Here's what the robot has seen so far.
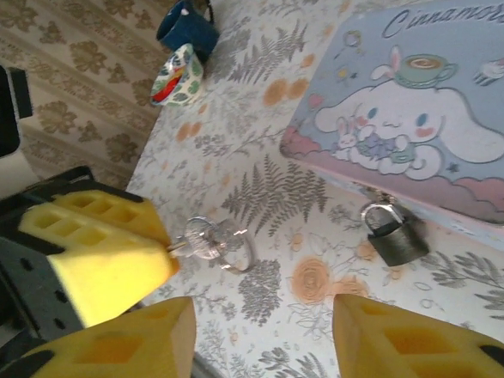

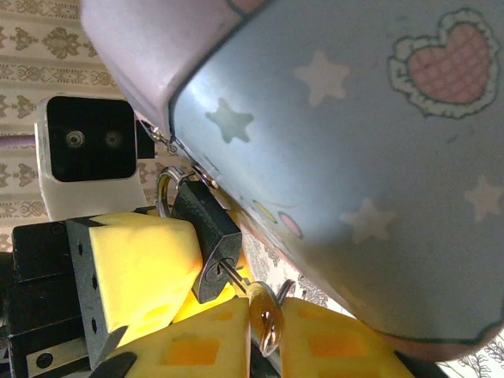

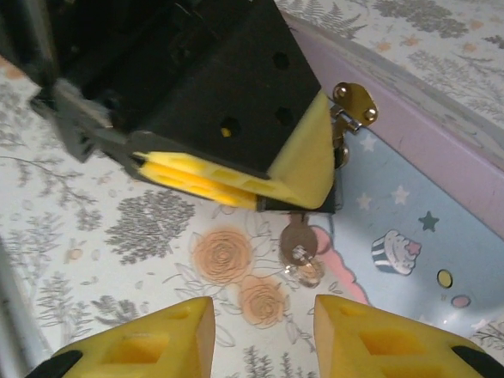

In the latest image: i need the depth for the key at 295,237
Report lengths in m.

0.138

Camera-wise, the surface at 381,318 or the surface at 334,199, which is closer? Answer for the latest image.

surface at 381,318

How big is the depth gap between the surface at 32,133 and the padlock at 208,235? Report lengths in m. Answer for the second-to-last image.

0.595

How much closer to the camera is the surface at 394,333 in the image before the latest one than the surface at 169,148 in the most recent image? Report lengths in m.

0.025

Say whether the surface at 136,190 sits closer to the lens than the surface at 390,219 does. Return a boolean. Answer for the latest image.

false

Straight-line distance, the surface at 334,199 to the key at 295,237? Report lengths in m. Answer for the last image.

0.022

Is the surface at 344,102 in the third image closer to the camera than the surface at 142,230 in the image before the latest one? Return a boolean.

false

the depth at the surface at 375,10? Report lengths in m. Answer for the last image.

0.420

